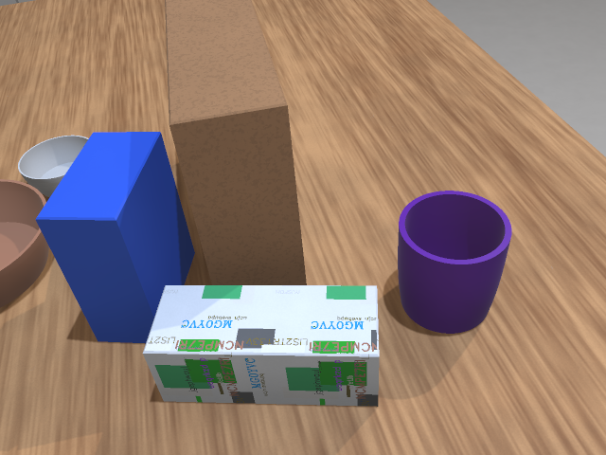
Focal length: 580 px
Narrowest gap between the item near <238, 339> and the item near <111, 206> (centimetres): 0.8 centimeters
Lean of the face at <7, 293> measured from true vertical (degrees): 22 deg
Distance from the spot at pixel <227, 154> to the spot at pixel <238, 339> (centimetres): 8.0 centimeters
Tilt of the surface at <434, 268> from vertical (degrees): 0 deg
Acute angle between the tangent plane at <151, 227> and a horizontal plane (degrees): 90 deg
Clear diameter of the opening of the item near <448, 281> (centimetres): 4.6 centimeters
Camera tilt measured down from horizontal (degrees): 42 deg
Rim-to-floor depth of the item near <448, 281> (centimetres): 4.8 centimeters
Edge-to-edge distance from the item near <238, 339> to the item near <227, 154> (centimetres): 1.6 centimeters
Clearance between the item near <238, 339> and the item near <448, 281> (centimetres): 1.9 centimeters
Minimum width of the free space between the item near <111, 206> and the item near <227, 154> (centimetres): 1.1 centimeters
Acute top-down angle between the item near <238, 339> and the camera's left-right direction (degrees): 4 deg
